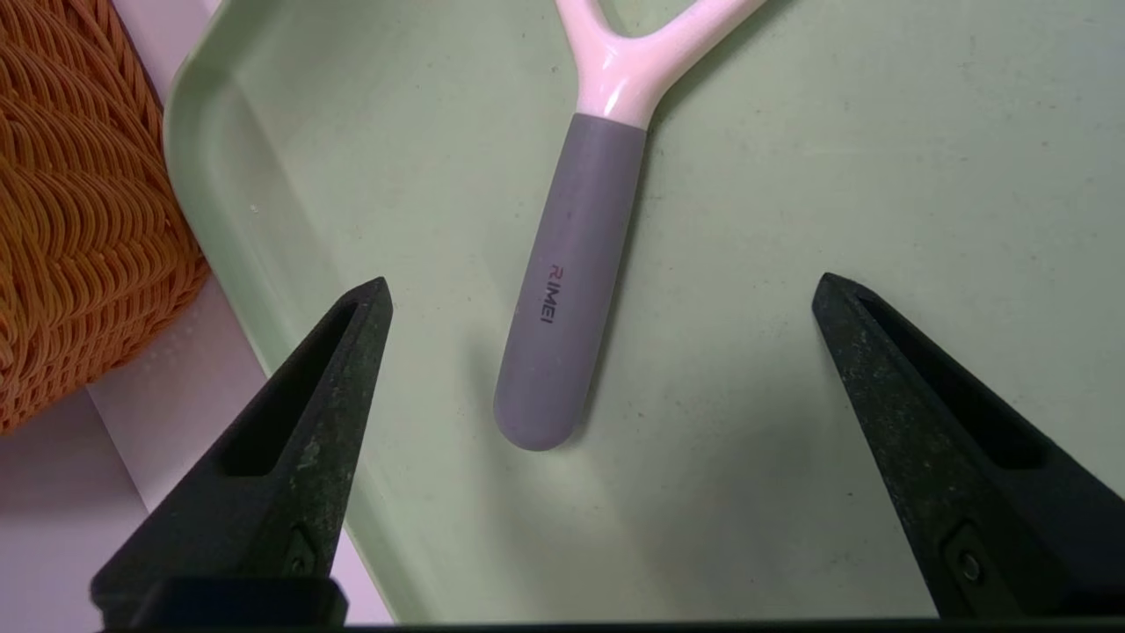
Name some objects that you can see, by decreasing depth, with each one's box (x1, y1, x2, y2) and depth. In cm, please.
1. brown wicker basket: [0, 0, 207, 432], 16.5 cm
2. light green tray: [167, 0, 1125, 622], 10.8 cm

